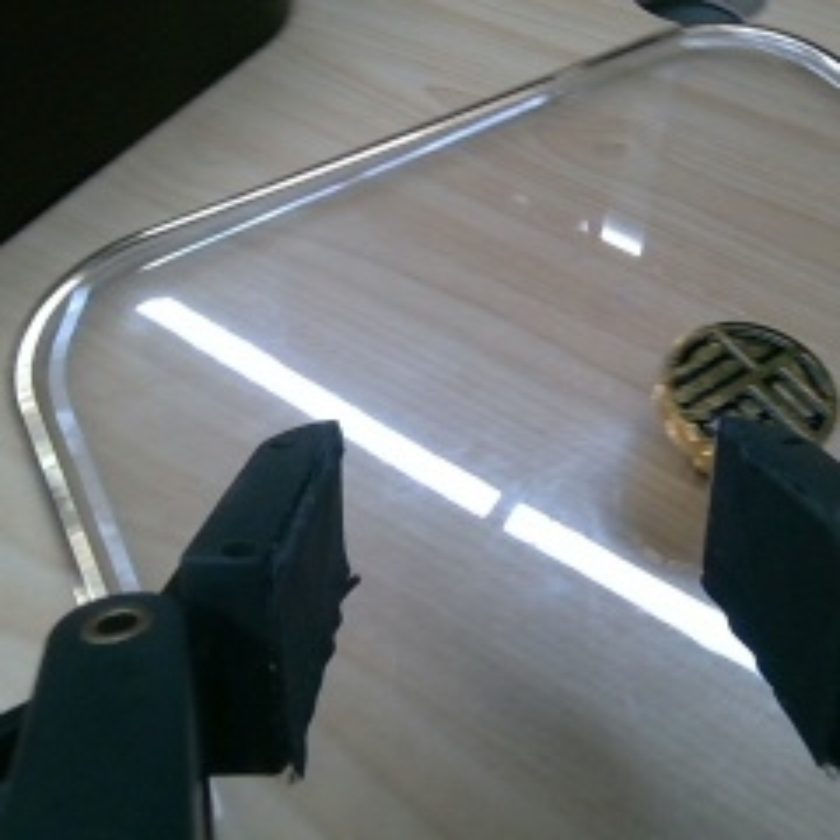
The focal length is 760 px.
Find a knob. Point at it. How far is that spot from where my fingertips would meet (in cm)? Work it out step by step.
Where the fingertips would meet: pixel (520, 464), depth ≈ 11.2 cm
Knob: pixel (743, 390), depth ≈ 14.0 cm
Ahead = object depth - fingertip depth = 14.0 - 11.2 = 2.8 cm
Right of the fingertips ≈ 4.3 cm
Down from the fingertips ≈ -1.2 cm
Distance = √(ahead² + right² + down²) = √(2.8² + 4.3² + (-1.2)²) = 5.3 cm
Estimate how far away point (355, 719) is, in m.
0.138
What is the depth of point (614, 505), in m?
0.160
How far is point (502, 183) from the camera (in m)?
0.214
